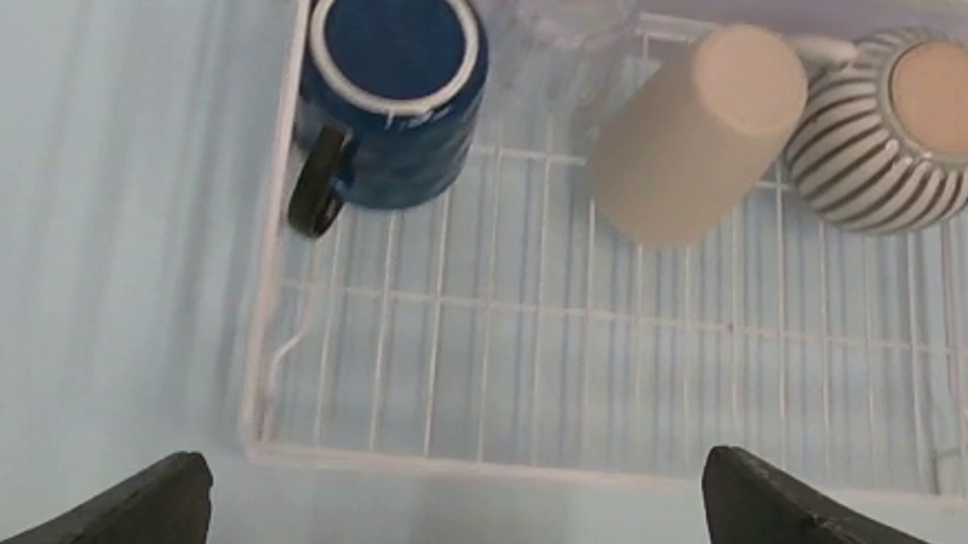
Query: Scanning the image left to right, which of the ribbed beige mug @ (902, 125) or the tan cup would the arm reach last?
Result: the ribbed beige mug
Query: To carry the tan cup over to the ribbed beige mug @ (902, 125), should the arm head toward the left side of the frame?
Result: no
